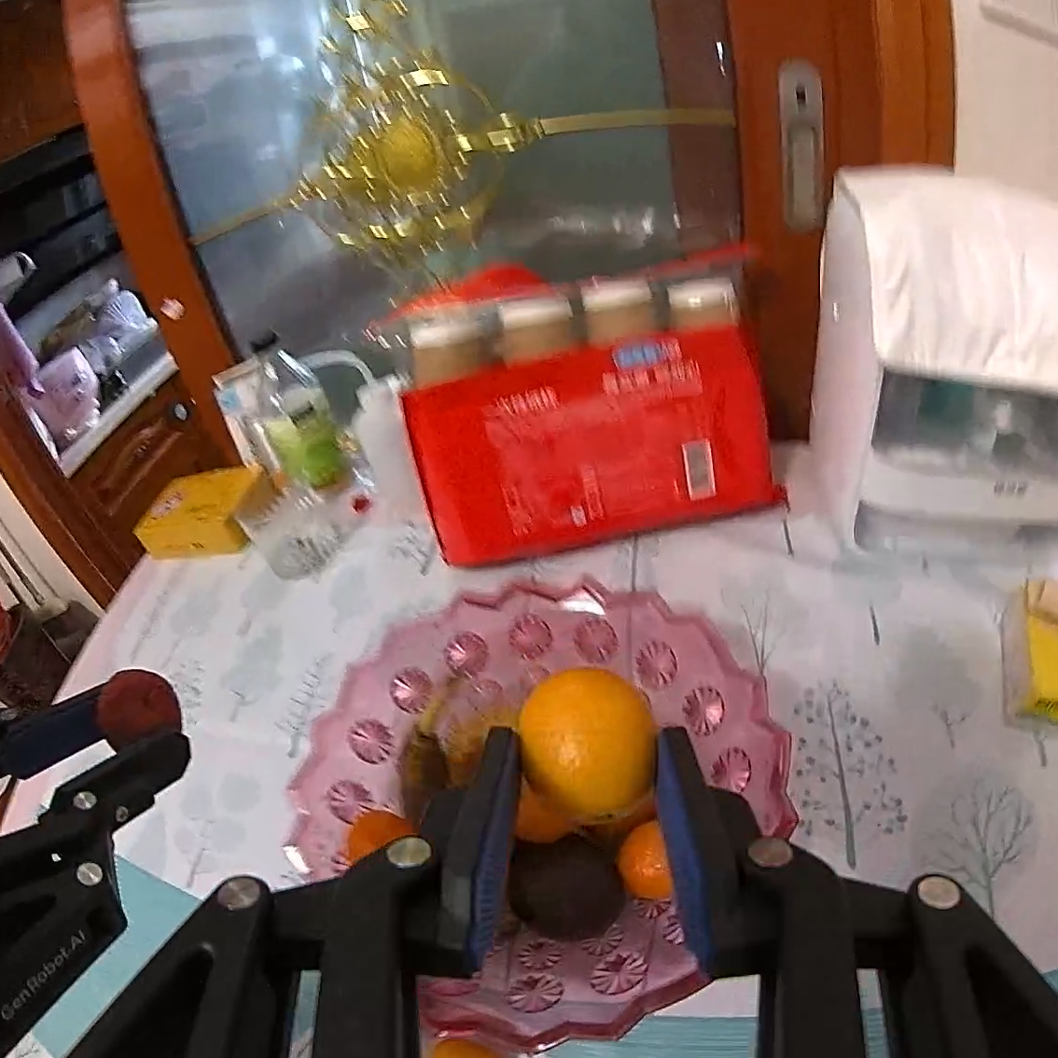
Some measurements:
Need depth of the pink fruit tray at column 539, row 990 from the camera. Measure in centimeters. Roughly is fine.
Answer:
23
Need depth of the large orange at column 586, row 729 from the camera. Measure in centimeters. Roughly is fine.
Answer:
11
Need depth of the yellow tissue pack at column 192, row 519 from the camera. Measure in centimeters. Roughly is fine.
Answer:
54
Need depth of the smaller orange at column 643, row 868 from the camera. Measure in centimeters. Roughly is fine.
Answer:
25
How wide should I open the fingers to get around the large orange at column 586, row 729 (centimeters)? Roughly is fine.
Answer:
3
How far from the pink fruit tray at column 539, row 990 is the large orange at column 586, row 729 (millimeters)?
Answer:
200
